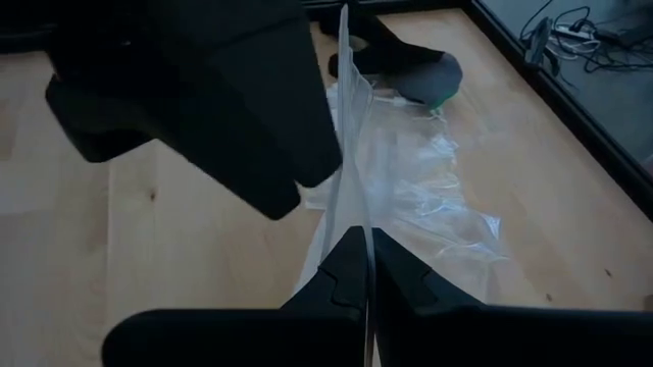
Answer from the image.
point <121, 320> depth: 9.8 inches
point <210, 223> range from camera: 11.7 inches
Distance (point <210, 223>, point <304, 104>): 9.8 inches
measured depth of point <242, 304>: 10.4 inches
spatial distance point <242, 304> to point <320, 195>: 4.7 inches
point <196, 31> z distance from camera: 2.6 inches
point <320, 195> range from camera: 12.7 inches
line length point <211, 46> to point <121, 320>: 10.3 inches
